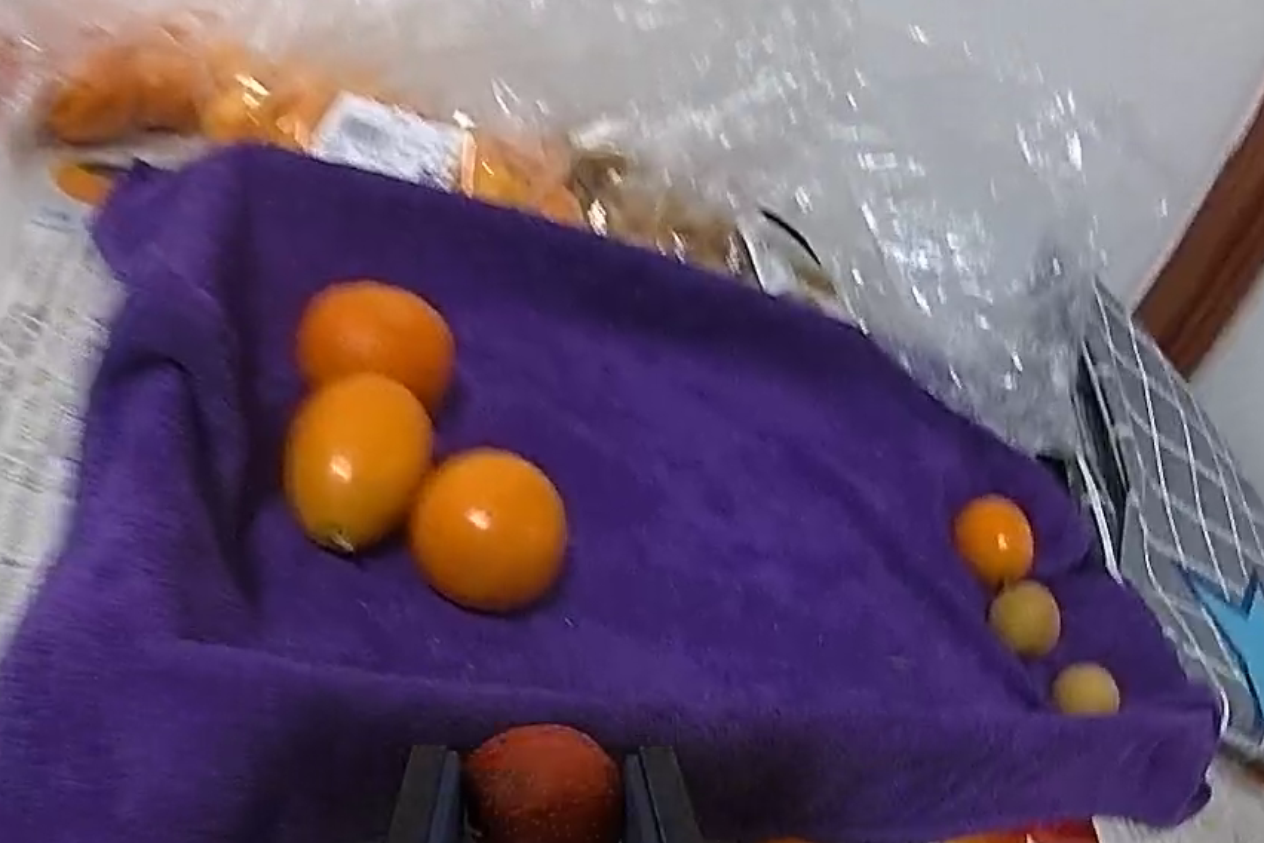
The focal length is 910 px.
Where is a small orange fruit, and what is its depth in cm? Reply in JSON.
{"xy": [359, 438], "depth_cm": 19.0}
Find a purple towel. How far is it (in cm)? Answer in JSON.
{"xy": [211, 699], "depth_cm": 12.5}
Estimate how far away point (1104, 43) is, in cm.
47.7
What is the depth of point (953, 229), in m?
0.38
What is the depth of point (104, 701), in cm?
12.4
